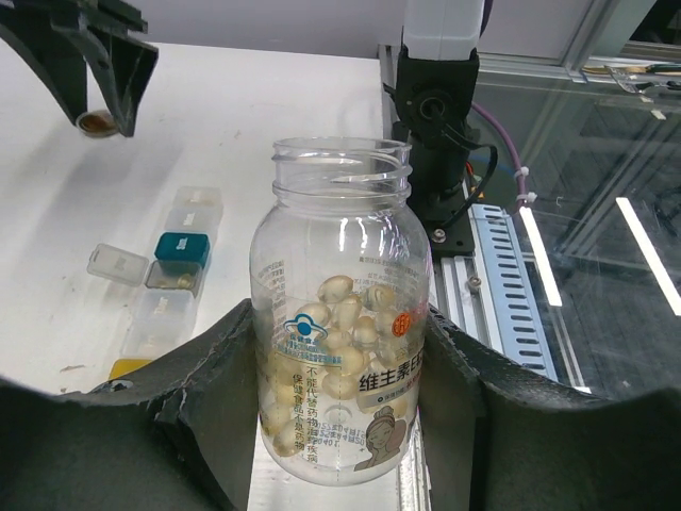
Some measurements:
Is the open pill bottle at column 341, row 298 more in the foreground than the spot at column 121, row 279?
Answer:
yes
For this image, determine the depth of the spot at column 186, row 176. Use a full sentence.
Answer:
In camera coordinates, the spot at column 186, row 176 has a depth of 428 mm.
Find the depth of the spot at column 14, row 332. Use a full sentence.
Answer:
The distance between the lens and the spot at column 14, row 332 is 311 mm.
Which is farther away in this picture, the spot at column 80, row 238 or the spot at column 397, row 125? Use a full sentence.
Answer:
Depth comparison of the spot at column 80, row 238 and the spot at column 397, row 125: the farther is the spot at column 397, row 125.
